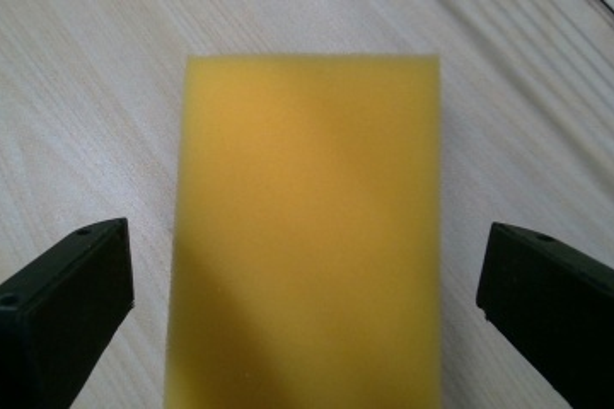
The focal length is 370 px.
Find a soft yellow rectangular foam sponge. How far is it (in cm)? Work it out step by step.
Location: (304, 302)
Endpoints: (176, 232), (437, 232)
Span in the image = 437 - 176 = 261 px
True span: about 6.6 cm
Distance = focal length * true span / span in the image = 370 * 6.6 / 261 = 9.4 cm
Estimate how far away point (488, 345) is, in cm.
11.7
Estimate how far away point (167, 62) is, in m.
0.136
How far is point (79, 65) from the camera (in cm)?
13.9
